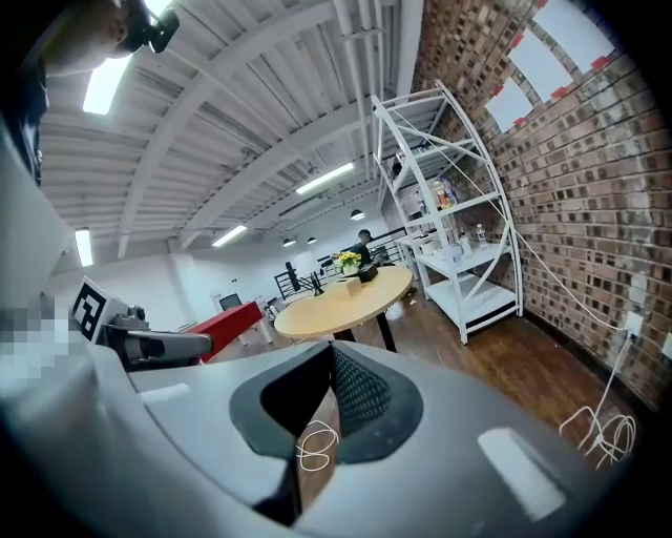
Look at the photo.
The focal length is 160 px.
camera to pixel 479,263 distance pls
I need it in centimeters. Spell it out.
Eighty-five centimetres
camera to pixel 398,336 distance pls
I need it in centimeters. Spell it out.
One hundred thirty-eight centimetres
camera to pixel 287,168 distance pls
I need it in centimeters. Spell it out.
Two hundred sixty-seven centimetres
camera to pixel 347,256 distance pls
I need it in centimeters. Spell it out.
One hundred seventeen centimetres
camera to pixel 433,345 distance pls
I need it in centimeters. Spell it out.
One hundred eight centimetres
